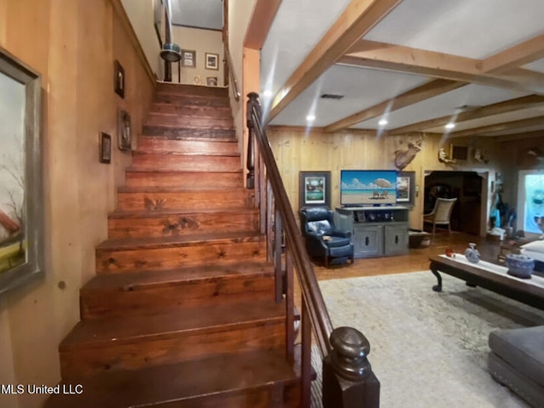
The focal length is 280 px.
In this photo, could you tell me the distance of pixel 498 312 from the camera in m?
2.93

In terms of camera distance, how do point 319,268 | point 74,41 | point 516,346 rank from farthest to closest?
point 319,268 → point 516,346 → point 74,41

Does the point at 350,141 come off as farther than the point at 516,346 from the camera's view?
Yes

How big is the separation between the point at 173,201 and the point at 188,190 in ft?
0.45

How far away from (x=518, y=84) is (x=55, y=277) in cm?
414

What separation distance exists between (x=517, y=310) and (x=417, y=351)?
161cm

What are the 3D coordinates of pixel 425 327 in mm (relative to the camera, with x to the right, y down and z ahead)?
(1441, 1164, 2606)

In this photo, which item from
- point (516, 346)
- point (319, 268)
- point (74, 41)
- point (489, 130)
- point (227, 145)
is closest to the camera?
point (74, 41)

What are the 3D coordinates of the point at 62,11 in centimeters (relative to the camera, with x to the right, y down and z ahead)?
(-96, -88, 127)

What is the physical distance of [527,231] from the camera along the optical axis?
22.9ft

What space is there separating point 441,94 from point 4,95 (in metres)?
4.02

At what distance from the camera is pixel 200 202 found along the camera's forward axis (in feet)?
7.22

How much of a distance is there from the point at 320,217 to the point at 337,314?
2.58 meters

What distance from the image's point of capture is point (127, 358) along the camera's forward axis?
1237 millimetres

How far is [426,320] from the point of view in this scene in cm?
276

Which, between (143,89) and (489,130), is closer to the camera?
(143,89)

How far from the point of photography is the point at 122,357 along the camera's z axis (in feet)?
4.05

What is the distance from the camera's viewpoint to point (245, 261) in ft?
5.83

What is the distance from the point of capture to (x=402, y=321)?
275 centimetres

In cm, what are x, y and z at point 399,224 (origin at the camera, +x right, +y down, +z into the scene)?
(254, 40, 551)

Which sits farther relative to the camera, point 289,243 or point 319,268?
point 319,268

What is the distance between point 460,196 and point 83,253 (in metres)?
9.56

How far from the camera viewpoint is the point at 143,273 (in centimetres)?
160
